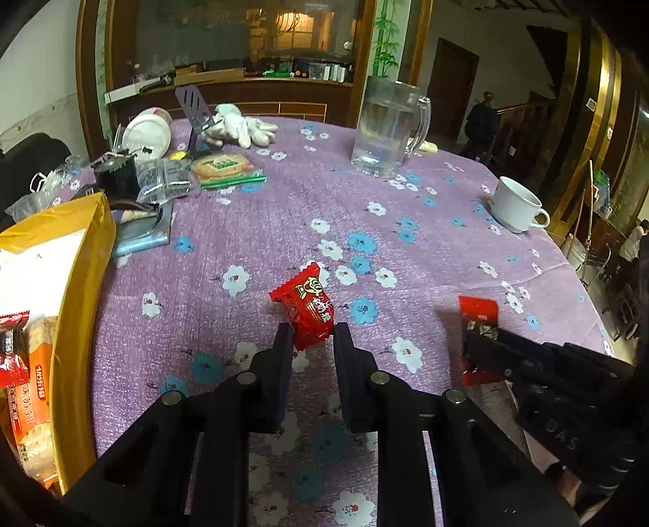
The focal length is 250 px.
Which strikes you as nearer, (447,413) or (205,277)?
(447,413)

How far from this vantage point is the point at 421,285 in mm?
203

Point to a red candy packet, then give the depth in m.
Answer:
(304, 306), 0.122 m

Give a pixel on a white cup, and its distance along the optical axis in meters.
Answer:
(515, 205), 0.273 meters

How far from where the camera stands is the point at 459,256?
23.8 centimetres

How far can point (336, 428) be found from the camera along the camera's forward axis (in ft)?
0.39

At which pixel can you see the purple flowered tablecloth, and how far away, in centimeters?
[284, 227], 23.2 centimeters

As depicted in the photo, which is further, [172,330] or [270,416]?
[172,330]

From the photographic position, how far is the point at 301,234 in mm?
227

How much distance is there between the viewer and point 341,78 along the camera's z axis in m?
0.83

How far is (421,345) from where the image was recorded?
0.528 feet

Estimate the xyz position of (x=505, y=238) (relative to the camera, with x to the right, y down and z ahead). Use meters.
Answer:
(0.280, -0.040, 0.281)

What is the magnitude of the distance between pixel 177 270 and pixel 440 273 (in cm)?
23.3

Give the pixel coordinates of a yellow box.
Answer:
[77,260]

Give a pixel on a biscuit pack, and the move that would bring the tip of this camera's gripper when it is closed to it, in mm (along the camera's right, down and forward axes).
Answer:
[221, 166], offset (-114, -161, 155)

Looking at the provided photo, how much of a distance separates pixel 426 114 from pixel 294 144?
0.745 feet

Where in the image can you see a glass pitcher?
(385, 130)

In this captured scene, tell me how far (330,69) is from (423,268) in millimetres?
1032

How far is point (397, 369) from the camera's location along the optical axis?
147 millimetres

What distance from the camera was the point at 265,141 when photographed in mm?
367

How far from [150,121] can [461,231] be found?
1.553 feet

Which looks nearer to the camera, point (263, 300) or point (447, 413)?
point (447, 413)

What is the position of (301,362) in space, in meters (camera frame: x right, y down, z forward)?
(-0.006, 0.059, 0.145)
